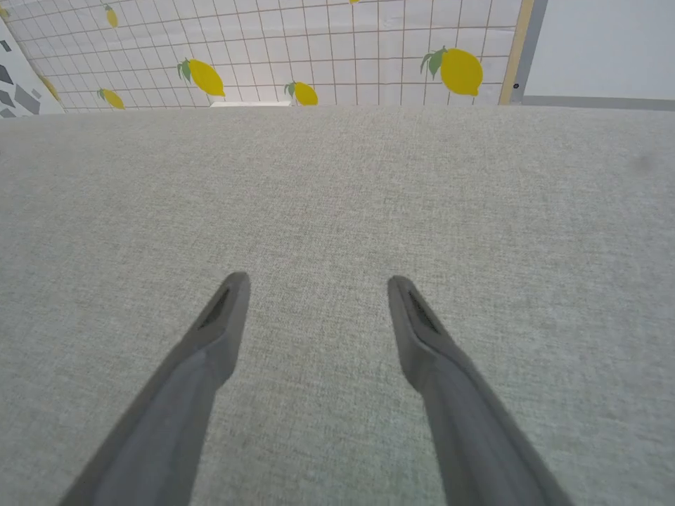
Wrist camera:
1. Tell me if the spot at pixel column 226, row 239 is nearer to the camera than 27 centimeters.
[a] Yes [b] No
a
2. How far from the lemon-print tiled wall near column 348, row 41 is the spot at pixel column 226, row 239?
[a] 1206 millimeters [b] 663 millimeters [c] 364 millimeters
b
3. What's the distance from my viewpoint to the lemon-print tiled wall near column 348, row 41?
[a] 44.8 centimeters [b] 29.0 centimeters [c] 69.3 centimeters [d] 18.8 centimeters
c
